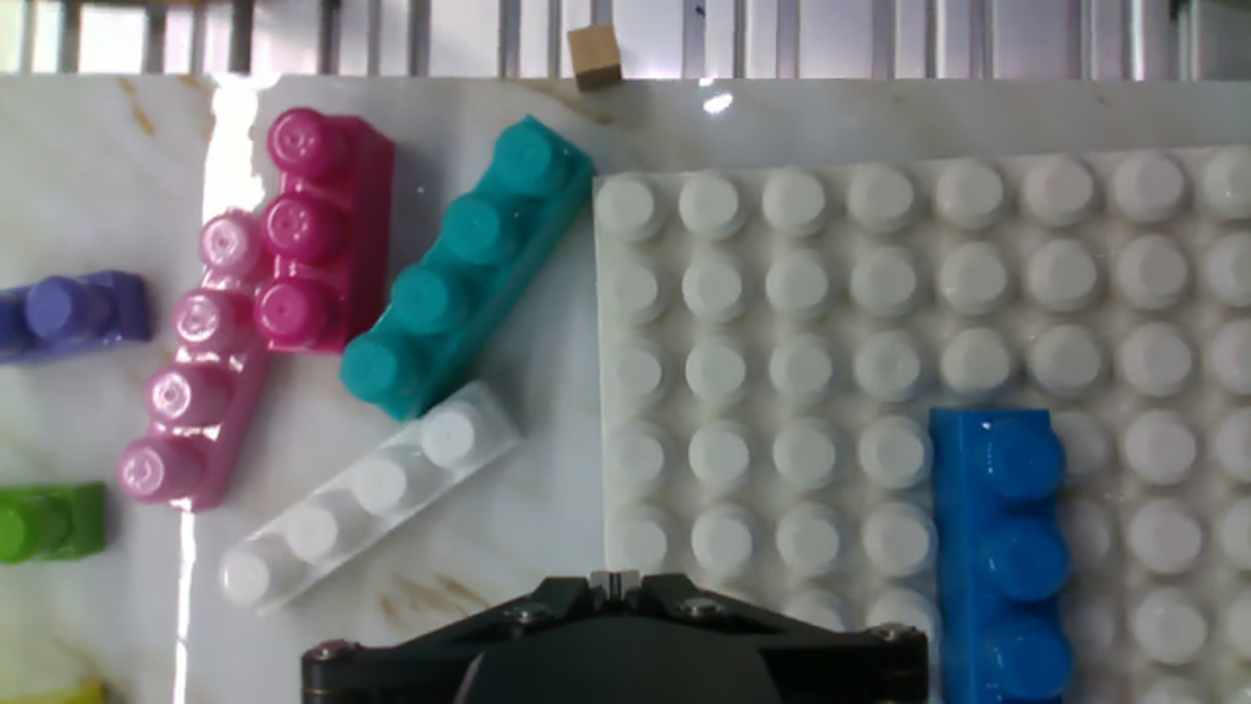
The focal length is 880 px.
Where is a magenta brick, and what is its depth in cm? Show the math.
Location: (327, 214)
Edge pixels: (317, 353), (332, 117)
Apparent span = sqrt((332 - 317)^2 + (353 - 117)^2) = 236 px
Real span ≈ 8.9 cm
Depth = focal length * real span / apparent span = 880 * 8.9 / 236 = 33.2 cm
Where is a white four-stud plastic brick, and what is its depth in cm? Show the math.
Location: (458, 439)
Edge pixels: (227, 596), (501, 408)
Apparent span = sqrt((501 - 227)^2 + (596 - 408)^2) = 332 px
Real span ≈ 12.7 cm
Depth = focal length * real span / apparent span = 880 * 12.7 / 332 = 33.7 cm
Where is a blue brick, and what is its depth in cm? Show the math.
Location: (997, 446)
Edge pixels: (939, 558), (1066, 551)
Apparent span = sqrt((1066 - 939)^2 + (558 - 551)^2) = 127 px
Real span ≈ 4.6 cm
Depth = focal length * real span / apparent span = 880 * 4.6 / 127 = 31.9 cm
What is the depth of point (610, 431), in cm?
34.6
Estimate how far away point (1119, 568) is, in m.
0.33
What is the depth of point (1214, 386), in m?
0.33
